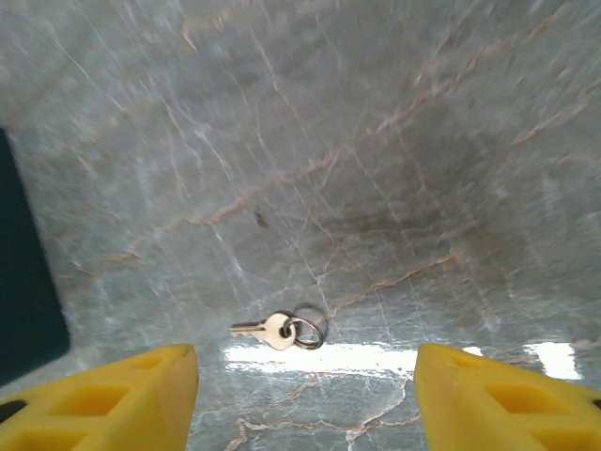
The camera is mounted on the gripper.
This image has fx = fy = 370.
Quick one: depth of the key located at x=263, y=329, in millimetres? 146 mm
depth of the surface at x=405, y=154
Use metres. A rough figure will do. 0.12 m
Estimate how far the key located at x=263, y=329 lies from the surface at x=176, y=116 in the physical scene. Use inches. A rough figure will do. 4 in
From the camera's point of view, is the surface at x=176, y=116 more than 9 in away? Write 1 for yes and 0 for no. 0
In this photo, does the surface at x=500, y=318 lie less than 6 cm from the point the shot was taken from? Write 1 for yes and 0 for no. 0
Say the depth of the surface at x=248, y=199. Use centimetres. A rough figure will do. 14 cm
